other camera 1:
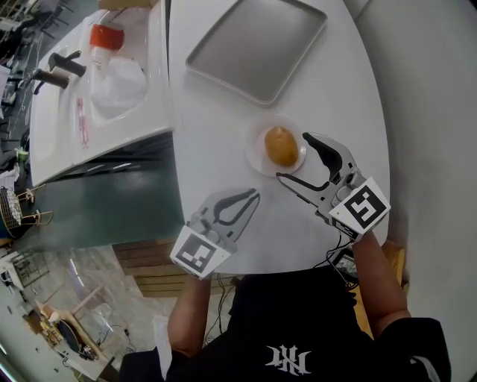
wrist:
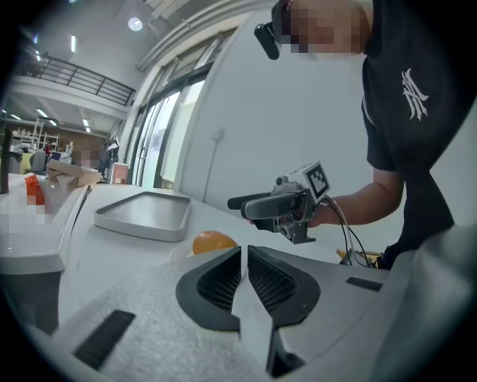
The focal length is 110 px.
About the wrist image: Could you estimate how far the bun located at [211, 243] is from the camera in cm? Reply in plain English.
About 19.5 cm.
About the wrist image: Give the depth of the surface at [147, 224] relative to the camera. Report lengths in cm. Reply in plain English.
The camera is 26.0 cm from the surface at [147, 224].
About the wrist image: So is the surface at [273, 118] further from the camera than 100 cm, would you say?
No
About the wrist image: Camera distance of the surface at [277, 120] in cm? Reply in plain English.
63.8 cm or so.
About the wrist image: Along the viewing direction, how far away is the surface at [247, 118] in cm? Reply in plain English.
Around 71.9 cm.
